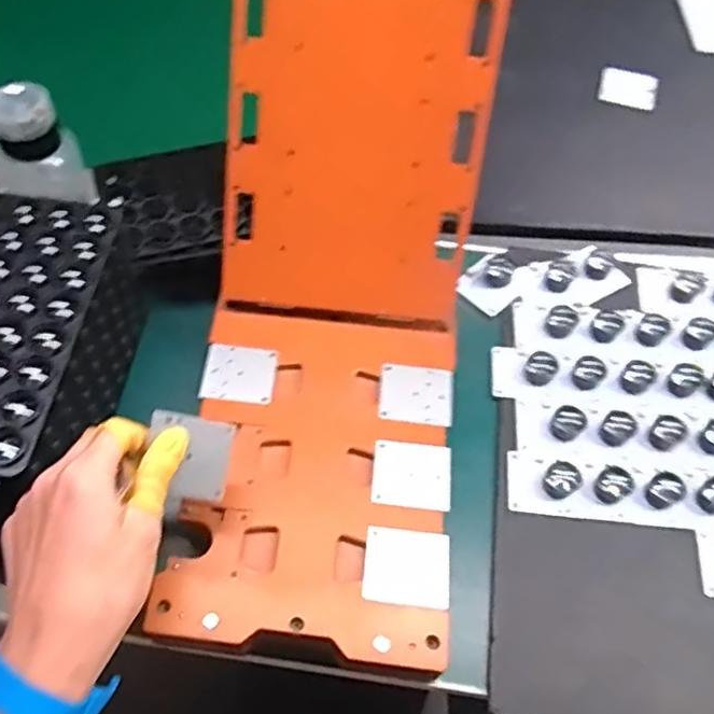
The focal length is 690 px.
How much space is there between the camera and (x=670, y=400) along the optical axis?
1.678ft

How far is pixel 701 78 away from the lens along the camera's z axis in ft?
2.35

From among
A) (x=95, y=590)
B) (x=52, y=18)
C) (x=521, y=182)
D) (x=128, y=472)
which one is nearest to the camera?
(x=95, y=590)

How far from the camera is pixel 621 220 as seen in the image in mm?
617

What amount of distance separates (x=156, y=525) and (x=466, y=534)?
207mm

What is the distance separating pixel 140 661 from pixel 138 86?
853 mm

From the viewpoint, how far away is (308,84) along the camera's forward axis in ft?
1.47

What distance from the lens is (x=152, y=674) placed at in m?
0.94

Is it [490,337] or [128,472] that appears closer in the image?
[128,472]

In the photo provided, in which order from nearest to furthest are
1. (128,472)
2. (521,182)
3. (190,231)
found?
(128,472) < (190,231) < (521,182)

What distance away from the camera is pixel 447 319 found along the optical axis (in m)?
0.50

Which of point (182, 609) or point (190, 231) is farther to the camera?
point (190, 231)

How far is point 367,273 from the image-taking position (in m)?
0.48

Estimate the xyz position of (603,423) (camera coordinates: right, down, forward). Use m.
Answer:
(0.169, 0.049, 0.494)

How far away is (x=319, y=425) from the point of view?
1.474 ft

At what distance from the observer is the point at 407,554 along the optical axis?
0.40 metres

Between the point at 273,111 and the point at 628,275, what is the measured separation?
0.30 meters

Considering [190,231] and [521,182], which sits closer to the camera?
[190,231]

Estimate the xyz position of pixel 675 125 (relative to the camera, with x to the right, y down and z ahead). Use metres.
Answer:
(0.281, -0.202, 0.677)

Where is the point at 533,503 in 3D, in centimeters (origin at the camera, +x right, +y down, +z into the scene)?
(11.5, 9.8, 45.9)

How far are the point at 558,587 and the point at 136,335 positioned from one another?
0.34 meters

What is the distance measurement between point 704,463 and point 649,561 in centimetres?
8.5

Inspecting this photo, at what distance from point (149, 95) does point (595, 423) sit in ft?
2.88
